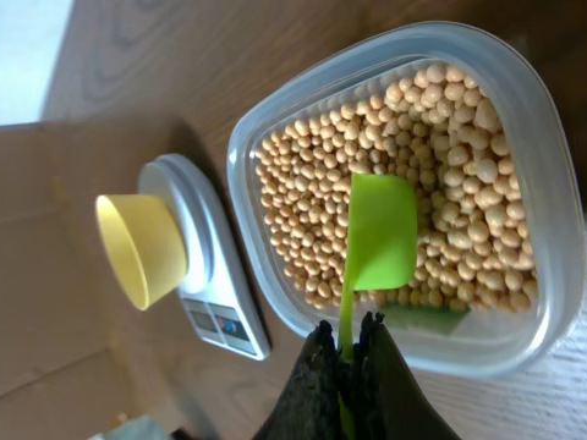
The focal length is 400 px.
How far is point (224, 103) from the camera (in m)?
0.33
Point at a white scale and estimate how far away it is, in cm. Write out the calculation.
Position in the image: (213, 289)
Edge pixels: (163, 155), (239, 354)
Apparent size = √((239 - 163)² + (354 - 155)²) = 213 px
True size ≈ 21.9 cm
Distance from the camera = focal length · true size / apparent size = 400 · 21.9 / 213 = 41.1 cm
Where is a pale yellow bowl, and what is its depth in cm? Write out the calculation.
Position in the image: (140, 231)
Edge pixels: (122, 194), (165, 294)
Apparent size = √((165 - 122)² + (294 - 194)²) = 109 px
True size ≈ 10.2 cm
Distance from the camera = focal length · true size / apparent size = 400 · 10.2 / 109 = 37.4 cm
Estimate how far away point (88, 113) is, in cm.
62.5
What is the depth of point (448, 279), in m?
0.15
